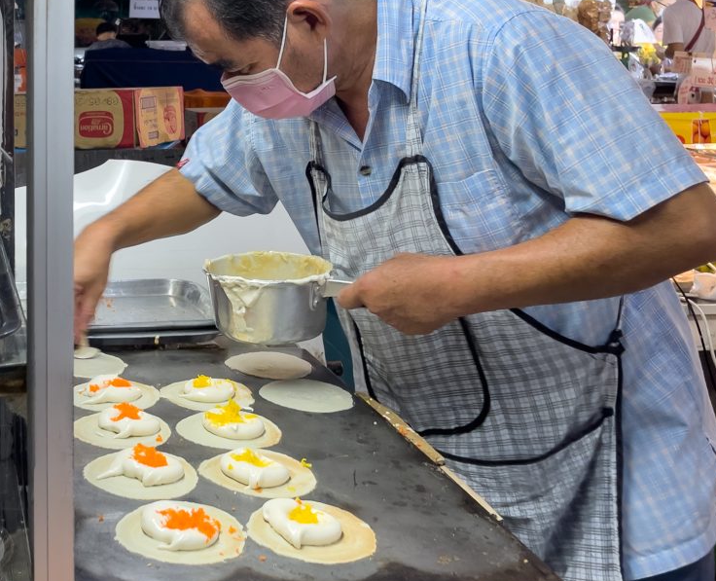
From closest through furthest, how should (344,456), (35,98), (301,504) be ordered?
(35,98) → (301,504) → (344,456)

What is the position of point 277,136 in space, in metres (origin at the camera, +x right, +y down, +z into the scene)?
(-0.16, -0.31, 2.12)

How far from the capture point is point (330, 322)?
10.9 ft

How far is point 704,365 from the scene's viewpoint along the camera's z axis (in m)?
3.62

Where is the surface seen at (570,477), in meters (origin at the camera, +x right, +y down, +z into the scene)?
(0.39, 0.34, 1.95)

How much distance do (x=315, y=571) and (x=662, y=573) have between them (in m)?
0.83

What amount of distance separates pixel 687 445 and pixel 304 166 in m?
0.90

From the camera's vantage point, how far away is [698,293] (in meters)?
3.32

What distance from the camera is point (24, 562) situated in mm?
1199

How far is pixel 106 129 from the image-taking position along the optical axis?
5202mm

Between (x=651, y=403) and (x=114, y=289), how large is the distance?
5.29ft

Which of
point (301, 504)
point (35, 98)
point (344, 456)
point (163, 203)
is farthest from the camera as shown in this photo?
point (163, 203)

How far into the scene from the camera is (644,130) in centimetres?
165

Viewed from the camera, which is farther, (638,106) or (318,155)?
(318,155)

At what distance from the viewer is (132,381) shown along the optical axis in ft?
7.54

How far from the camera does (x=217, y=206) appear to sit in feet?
7.49

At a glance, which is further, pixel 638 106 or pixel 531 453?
pixel 531 453

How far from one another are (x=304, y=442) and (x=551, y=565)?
0.52 meters

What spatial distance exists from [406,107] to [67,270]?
3.29 ft

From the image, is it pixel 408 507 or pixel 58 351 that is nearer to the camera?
pixel 58 351

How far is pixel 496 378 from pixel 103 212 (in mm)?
1626

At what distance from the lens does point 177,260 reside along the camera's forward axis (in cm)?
319

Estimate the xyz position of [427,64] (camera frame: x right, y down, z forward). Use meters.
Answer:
(0.12, -0.40, 1.84)
